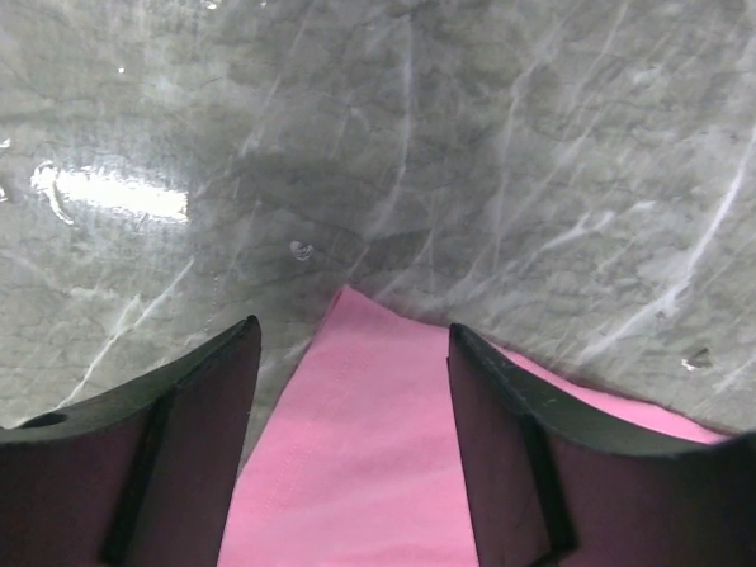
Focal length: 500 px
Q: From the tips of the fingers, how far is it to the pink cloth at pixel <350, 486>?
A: 9.9 centimeters
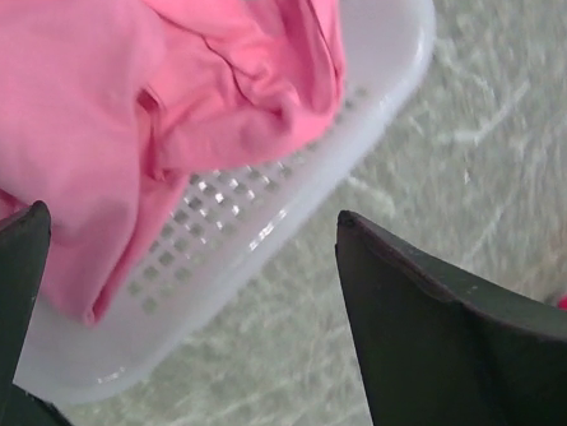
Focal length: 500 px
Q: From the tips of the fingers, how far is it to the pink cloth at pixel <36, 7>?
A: 12.2 centimeters
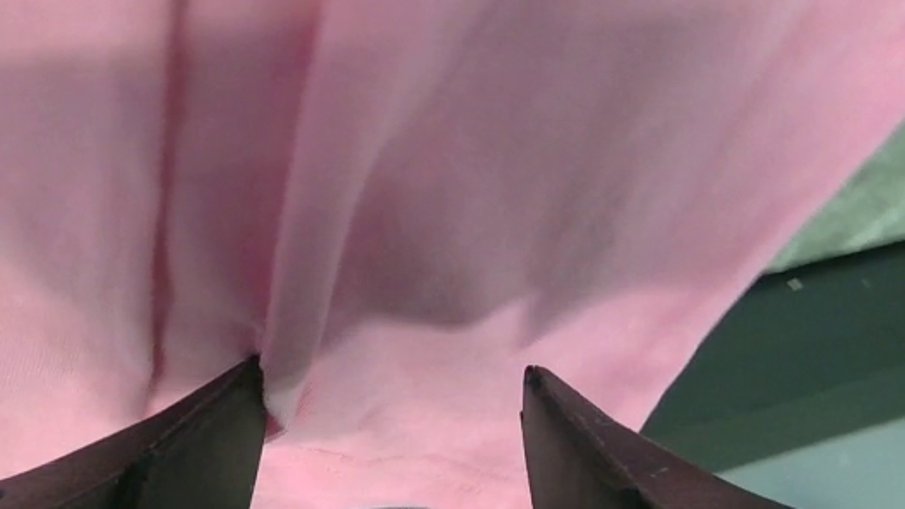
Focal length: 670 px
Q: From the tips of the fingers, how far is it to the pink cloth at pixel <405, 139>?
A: 5.5 centimeters
